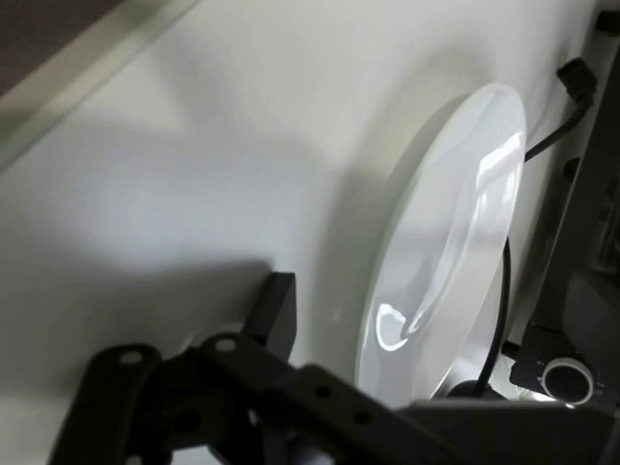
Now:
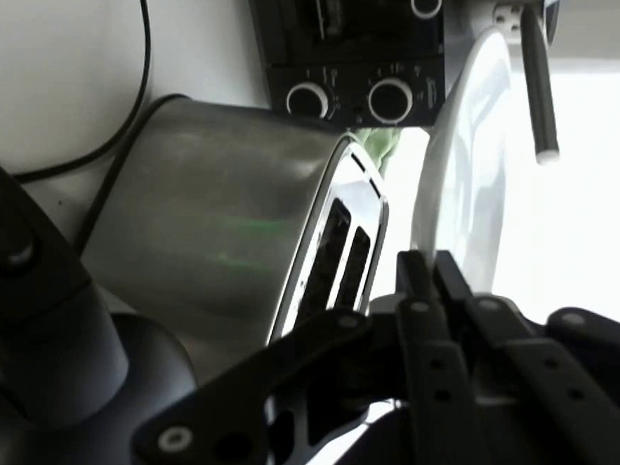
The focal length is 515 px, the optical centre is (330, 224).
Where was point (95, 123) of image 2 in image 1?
hidden
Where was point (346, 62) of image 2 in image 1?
out of view
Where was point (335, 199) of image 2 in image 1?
out of view
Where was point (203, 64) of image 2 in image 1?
[487, 330]
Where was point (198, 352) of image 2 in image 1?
out of view
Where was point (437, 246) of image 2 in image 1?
moved
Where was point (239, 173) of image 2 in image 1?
out of view
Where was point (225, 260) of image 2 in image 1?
out of view
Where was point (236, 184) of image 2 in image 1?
out of view
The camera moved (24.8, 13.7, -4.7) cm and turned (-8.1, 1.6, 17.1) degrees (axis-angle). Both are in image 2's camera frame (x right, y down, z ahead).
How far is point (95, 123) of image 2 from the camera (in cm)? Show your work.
In image 1: hidden, so can't triangulate
Estimated depth ~ 38.6 cm
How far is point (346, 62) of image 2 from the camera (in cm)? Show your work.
In image 1: out of view, so can't triangulate
Estimated depth ~ 52.2 cm
